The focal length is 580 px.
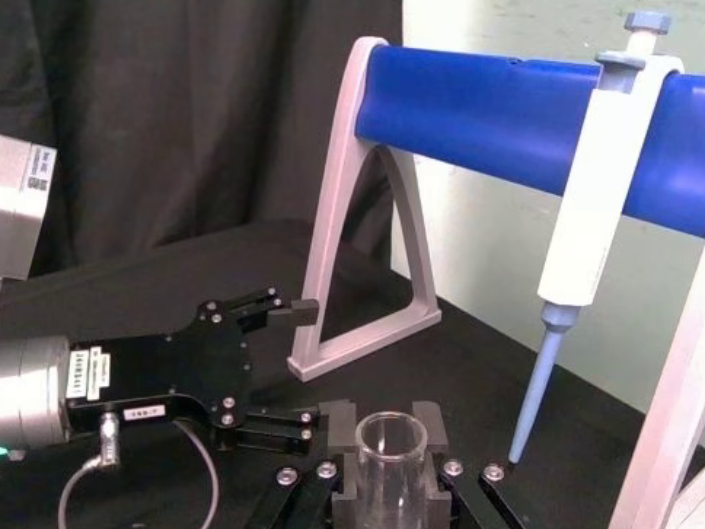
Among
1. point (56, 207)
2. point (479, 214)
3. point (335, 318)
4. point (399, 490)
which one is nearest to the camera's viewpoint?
point (399, 490)

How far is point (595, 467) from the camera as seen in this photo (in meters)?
0.419

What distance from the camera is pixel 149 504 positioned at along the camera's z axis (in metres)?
0.384

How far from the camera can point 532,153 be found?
32.6cm

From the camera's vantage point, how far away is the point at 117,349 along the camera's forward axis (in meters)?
0.320

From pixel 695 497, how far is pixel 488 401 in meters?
0.155

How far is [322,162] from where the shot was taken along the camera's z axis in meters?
0.849

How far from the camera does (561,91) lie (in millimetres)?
308

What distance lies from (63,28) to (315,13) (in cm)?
31.7

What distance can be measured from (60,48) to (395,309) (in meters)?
0.490

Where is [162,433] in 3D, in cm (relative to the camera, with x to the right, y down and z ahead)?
(-14.6, 12.9, 44.2)

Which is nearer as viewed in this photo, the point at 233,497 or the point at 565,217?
the point at 565,217

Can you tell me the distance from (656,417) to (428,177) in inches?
31.97

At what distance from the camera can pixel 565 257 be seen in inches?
10.88

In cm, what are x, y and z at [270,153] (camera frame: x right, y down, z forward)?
(-11.9, -16.1, 82.1)

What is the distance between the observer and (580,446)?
436mm

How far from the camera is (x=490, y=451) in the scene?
43.3 cm

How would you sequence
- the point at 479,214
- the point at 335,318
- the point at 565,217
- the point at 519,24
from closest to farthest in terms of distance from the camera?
the point at 565,217, the point at 335,318, the point at 519,24, the point at 479,214

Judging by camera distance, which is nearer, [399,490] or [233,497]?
[399,490]

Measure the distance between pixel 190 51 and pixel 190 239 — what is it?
0.804 ft

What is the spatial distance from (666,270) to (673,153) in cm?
53.9

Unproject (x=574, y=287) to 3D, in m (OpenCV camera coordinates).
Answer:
(0.107, 0.011, 0.279)

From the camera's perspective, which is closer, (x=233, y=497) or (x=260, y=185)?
(x=233, y=497)
